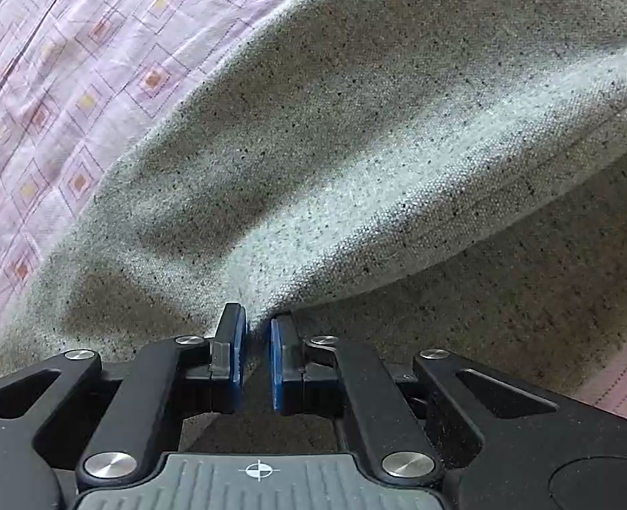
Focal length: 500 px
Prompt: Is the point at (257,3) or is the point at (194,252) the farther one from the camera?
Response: the point at (257,3)

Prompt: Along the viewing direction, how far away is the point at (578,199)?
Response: 5.8 in

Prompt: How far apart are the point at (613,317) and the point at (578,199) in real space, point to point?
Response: 2.1 in

